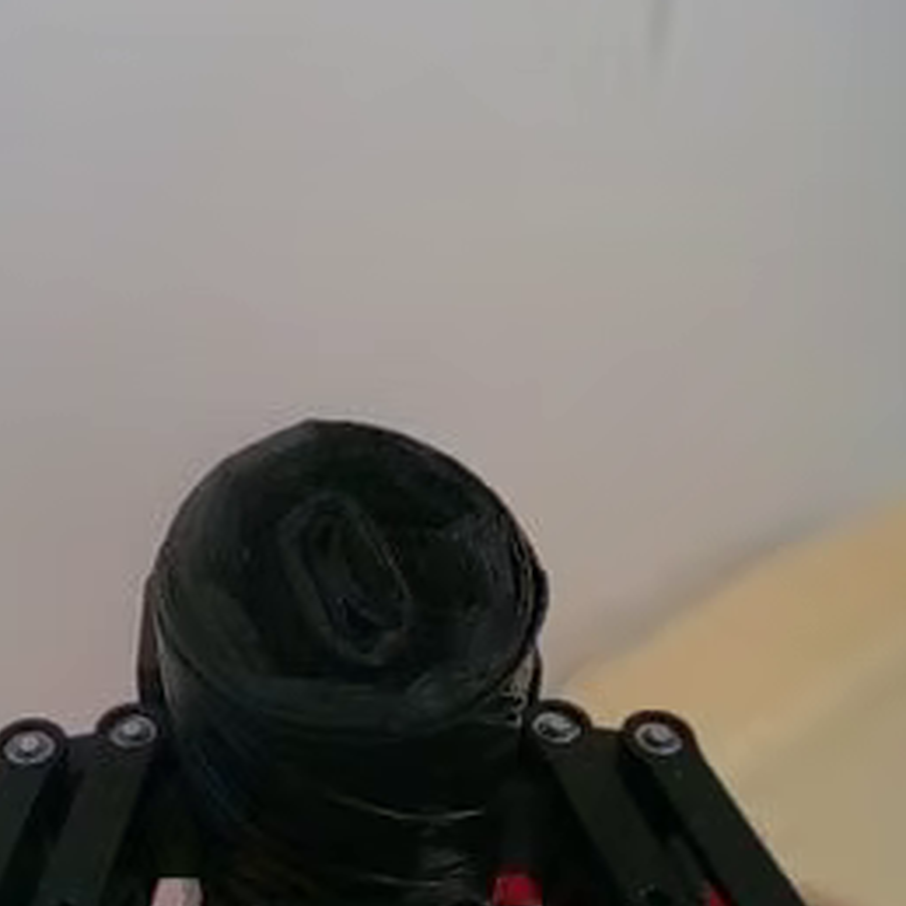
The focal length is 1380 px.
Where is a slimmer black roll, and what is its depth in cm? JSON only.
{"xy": [344, 592], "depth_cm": 14.7}
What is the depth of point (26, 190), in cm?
37.7
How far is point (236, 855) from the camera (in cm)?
15.0
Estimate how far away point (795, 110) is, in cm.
58.5
